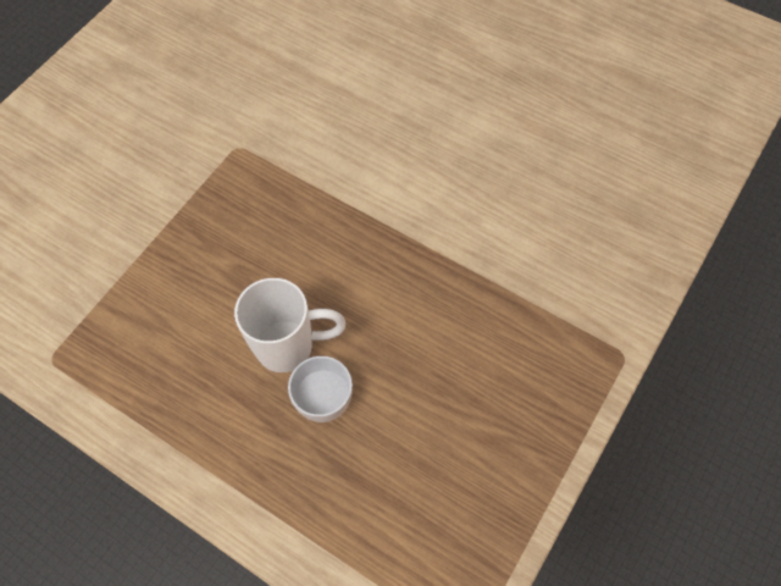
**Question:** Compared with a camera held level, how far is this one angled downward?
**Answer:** About 64°.

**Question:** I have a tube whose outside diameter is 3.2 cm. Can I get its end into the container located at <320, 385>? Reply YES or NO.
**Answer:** YES.

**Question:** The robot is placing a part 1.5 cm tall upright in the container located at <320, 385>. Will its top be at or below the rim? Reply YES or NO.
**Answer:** YES.

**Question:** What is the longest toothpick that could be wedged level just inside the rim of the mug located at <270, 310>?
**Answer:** About 7.2 cm.

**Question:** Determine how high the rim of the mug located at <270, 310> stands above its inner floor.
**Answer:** About 9.7 cm.

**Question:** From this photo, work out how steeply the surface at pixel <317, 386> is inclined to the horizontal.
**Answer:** About 0°.

